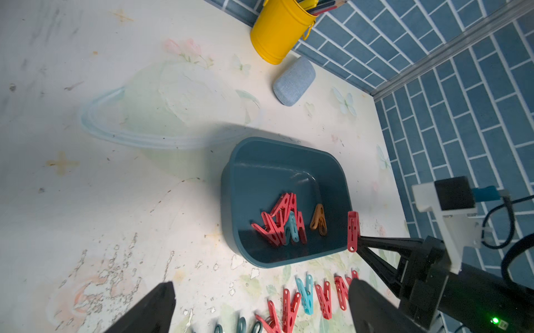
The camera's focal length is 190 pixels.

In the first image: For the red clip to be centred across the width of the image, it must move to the left.
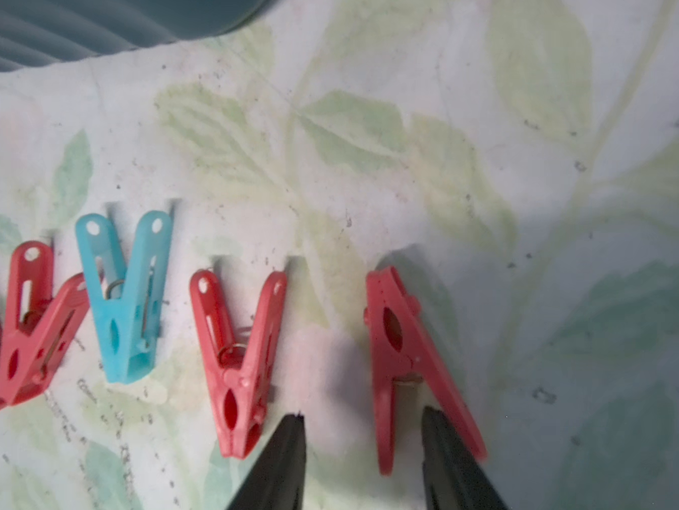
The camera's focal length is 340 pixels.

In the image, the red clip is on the left.
